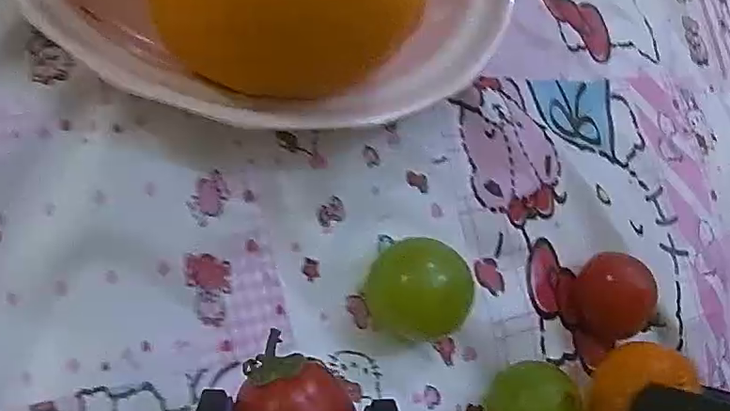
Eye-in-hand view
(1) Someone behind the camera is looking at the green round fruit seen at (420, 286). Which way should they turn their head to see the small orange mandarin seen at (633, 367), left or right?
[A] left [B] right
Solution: [B]
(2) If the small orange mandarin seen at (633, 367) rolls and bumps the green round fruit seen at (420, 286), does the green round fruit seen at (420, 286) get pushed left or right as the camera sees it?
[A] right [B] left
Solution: [B]
